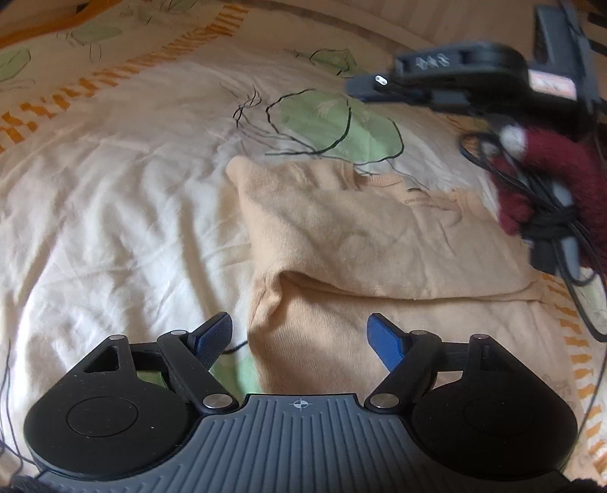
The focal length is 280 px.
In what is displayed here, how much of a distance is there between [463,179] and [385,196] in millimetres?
236

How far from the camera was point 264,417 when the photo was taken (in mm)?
56

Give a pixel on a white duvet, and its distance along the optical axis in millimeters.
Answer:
(114, 212), 183 millimeters

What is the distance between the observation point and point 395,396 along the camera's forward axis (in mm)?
62

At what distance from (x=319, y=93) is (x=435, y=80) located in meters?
0.416

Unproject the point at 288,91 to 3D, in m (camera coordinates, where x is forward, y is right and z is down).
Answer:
(0.474, -0.021, -0.307)

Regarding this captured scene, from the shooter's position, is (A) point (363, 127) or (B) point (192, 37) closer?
(A) point (363, 127)

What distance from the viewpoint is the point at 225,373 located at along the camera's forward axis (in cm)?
13.9

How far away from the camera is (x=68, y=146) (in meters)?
0.215

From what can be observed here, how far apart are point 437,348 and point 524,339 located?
234mm

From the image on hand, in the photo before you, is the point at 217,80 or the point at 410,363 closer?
the point at 410,363

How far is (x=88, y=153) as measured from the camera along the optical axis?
0.219 m

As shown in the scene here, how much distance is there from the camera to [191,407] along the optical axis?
60mm

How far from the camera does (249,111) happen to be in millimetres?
382

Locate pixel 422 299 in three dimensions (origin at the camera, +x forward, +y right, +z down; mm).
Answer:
(211, 98, 37)

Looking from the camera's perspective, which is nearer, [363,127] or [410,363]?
[410,363]

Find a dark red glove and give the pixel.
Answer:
(546,167)

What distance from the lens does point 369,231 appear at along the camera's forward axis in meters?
0.240
